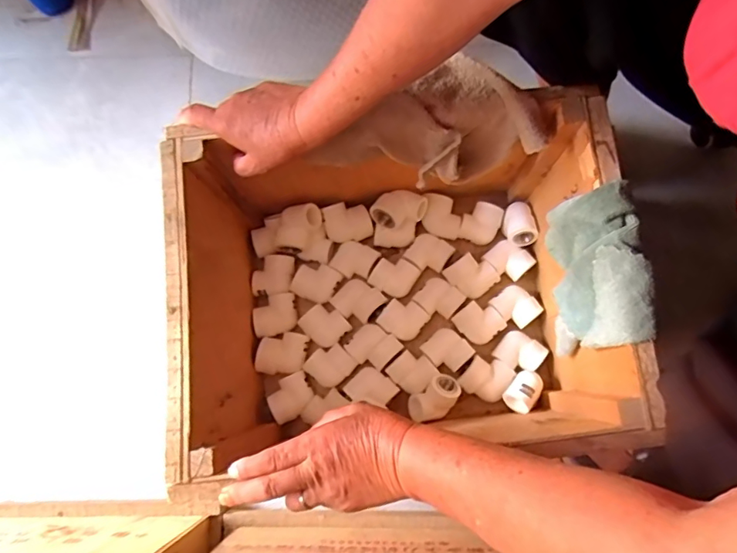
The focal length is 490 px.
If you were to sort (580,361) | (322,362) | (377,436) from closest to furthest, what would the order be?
(377,436)
(580,361)
(322,362)

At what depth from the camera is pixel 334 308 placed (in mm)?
682

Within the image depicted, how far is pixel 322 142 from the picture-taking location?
45.2 cm

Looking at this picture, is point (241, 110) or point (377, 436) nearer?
point (377, 436)

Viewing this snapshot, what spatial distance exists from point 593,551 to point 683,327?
0.602 meters

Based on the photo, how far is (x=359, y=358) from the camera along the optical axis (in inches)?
25.75

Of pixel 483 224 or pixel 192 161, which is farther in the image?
pixel 483 224

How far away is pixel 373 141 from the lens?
475mm

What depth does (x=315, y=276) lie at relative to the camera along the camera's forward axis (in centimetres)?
68.4

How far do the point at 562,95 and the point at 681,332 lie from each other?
1.414ft

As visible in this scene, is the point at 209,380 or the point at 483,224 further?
the point at 483,224

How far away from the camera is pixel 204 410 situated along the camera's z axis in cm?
47.3

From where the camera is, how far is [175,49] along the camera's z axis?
852 millimetres

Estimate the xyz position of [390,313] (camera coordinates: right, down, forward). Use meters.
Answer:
(0.031, 0.050, 0.665)

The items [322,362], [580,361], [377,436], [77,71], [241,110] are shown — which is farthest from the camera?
[77,71]

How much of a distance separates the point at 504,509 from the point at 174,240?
36.6 centimetres

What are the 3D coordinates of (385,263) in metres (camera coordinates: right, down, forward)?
(0.024, -0.018, 0.675)

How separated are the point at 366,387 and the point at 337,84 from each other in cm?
40.2

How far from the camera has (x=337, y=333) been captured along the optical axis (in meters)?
0.668

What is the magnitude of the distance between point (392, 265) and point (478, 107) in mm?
263

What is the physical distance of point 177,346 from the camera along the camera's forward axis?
449 mm

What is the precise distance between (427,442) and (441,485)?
1.28 inches

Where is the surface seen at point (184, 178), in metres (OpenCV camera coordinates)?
(-0.181, -0.097, 0.494)
